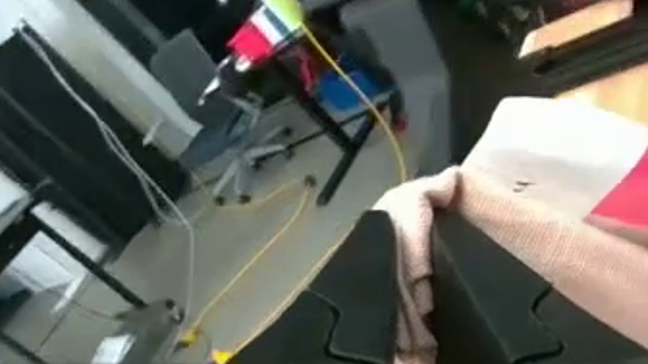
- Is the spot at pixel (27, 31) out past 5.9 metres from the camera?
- Nope
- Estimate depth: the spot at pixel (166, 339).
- 3.43 metres or so.
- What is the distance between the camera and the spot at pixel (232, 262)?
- 3.60 metres.
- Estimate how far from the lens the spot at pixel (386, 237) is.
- About 0.09 metres from the camera.
